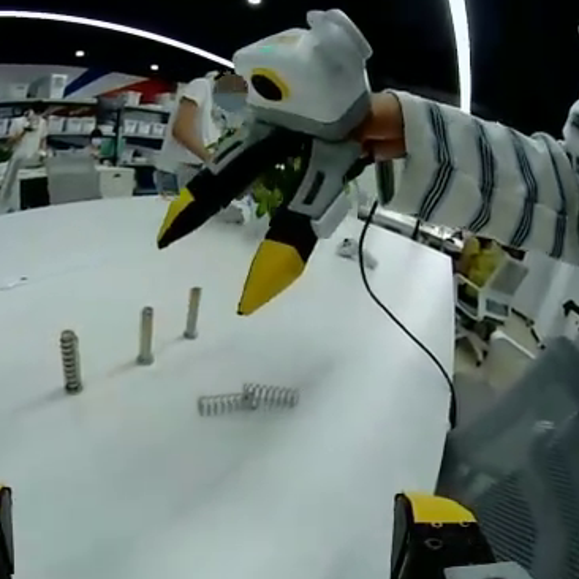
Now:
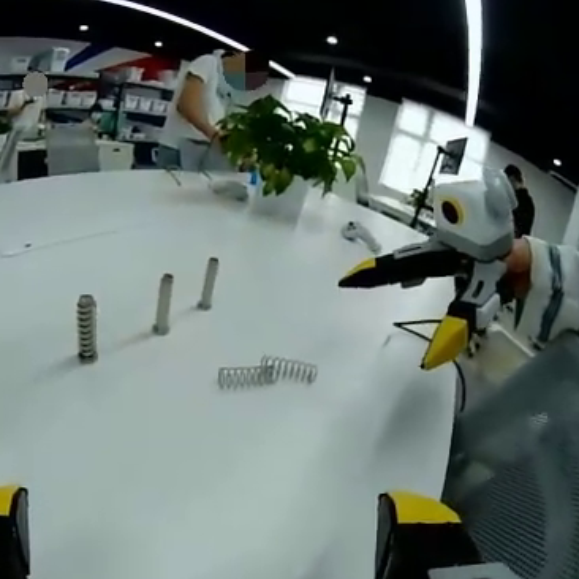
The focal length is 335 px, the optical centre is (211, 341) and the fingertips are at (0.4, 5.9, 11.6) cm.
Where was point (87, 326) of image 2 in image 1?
[71, 360]
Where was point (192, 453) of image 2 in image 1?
[170, 479]
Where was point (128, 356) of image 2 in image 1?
[114, 387]
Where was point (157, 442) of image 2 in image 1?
[137, 468]
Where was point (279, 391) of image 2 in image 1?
[261, 417]
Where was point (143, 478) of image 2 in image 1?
[122, 502]
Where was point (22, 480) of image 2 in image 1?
[7, 482]
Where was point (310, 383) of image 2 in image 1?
[292, 407]
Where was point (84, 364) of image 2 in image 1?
[71, 395]
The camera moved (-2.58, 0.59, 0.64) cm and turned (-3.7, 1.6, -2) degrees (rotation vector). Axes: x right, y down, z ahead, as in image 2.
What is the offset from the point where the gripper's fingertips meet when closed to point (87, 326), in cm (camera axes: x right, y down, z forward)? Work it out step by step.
In image 1: (71, 360)
Lens distortion: too large to triangulate
Estimated depth ≈ 24.9 cm
Right of the camera ≈ -9.6 cm
Down from the camera ≈ -1.2 cm
From the fingertips = (right, down, depth) - fingertips = (-9.6, -1.2, 24.9) - (0.4, 5.9, 11.6) = (-10.0, -7.1, 13.3) cm
Would the fingertips close on that exact spot? no
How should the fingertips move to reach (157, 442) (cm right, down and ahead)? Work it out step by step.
In image 1: (137, 468)
Lens distortion: too large to triangulate
Estimated depth ≈ 21.9 cm
Right of the camera ≈ -3.7 cm
Down from the camera ≈ 6.8 cm
From the fingertips = (right, down, depth) - fingertips = (-3.7, 6.8, 21.9) - (0.4, 5.9, 11.6) = (-4.1, 0.9, 10.3) cm
Would the fingertips close on that exact spot? no
